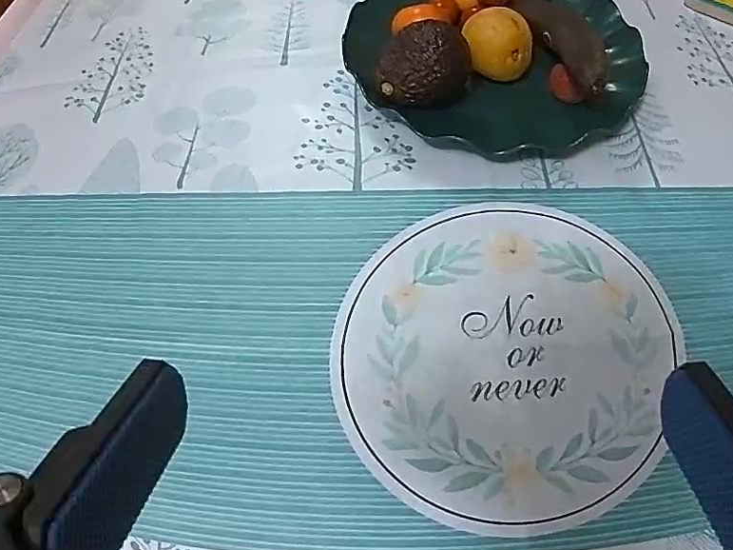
### Before I pick it up, is the yellow fruit at (496,32) wider than 9 cm? True or false?
false

### 20 cm: is the avocado at (422,67) wider than that? True or false?
false

### What's the distance from my viewpoint to the green bowl? A rough figure will do.
roughly 42 cm

